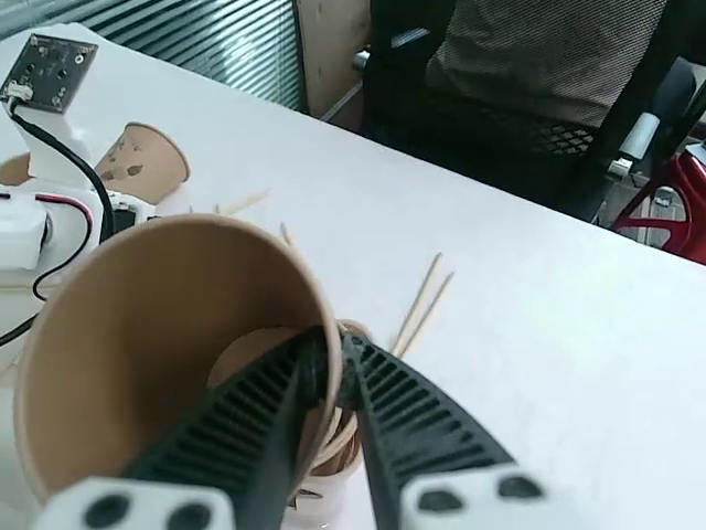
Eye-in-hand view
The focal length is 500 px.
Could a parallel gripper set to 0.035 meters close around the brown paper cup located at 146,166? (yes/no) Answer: no
